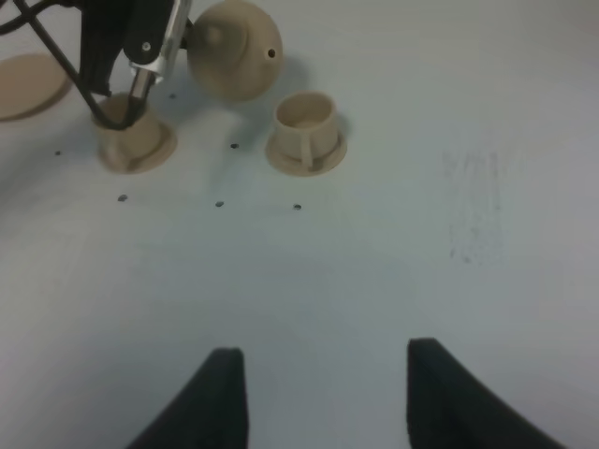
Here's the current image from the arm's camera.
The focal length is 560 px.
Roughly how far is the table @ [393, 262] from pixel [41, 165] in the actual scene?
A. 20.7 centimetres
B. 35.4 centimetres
B
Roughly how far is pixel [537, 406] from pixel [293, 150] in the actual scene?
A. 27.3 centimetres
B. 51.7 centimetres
A
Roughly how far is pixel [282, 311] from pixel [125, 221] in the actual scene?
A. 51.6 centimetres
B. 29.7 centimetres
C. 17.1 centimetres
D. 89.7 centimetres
C
